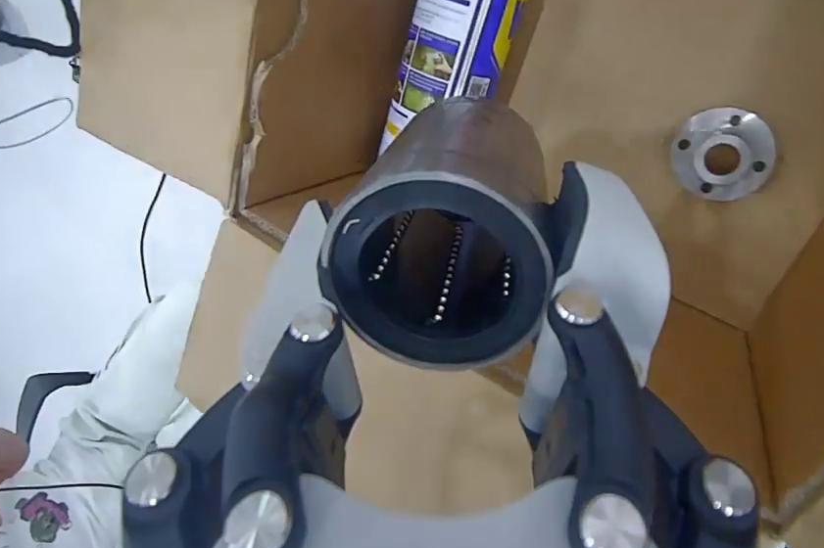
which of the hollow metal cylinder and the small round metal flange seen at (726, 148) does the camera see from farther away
small round metal flange
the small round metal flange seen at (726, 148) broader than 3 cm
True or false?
true
